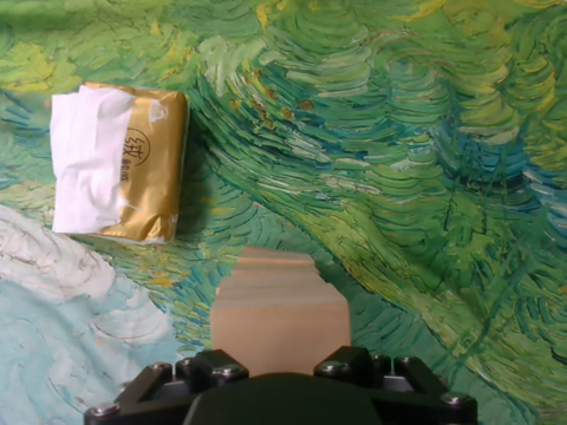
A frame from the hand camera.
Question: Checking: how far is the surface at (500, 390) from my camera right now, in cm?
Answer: ~52.8 cm

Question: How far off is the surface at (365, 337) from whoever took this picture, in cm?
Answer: ~52.5 cm

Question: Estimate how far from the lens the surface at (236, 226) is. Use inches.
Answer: ~20.5 in

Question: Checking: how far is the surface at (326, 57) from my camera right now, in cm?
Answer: ~53.0 cm

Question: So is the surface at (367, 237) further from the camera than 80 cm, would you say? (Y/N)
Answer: N

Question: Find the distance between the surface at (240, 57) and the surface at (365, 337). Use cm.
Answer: ~30.2 cm

